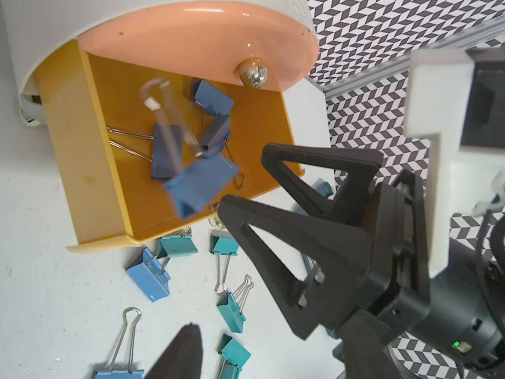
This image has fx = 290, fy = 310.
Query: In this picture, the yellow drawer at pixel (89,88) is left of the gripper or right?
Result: left
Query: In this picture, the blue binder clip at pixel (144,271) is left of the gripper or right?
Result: left
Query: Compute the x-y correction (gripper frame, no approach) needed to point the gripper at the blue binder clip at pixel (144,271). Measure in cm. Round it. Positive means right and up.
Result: [-13, -17]
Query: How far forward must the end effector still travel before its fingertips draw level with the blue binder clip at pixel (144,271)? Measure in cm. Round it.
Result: 18
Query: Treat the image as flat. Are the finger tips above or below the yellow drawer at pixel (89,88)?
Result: below
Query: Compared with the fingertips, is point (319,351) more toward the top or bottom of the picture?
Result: bottom
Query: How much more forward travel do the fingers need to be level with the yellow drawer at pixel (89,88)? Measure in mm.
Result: 104
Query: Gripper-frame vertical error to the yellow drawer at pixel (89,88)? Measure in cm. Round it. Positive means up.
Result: 5
